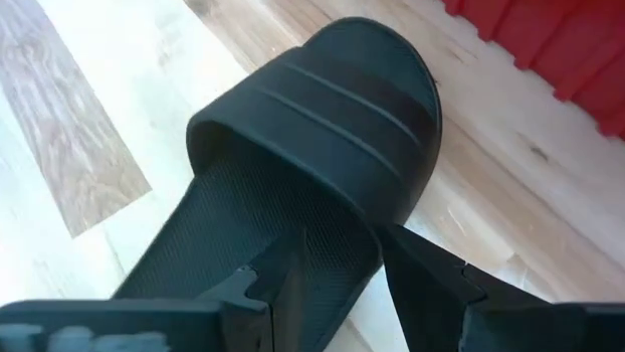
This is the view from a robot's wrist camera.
1. What's the length of the vector from the spot at (52, 210) to the spot at (423, 36)?
a) 252 mm
b) 141 mm
a
2. What's the spatial distance between the spot at (473, 214) and the spot at (545, 86)?
a) 283 mm
b) 172 mm
c) 105 mm
c
3. Checking: how far is the spot at (506, 55) from my camera right now?
a) 216 mm
b) 129 mm
c) 77 mm
a
4. Is the spot at (617, 291) at a shallower depth than the spot at (545, 86)?
a) Yes
b) No
a
5. Estimate depth: the spot at (423, 36).
a) 105 mm
b) 226 mm
b
6. Any idea how far the spot at (617, 291) is from the spot at (506, 55)?
a) 479 mm
b) 84 mm
c) 150 mm
d) 268 mm
c
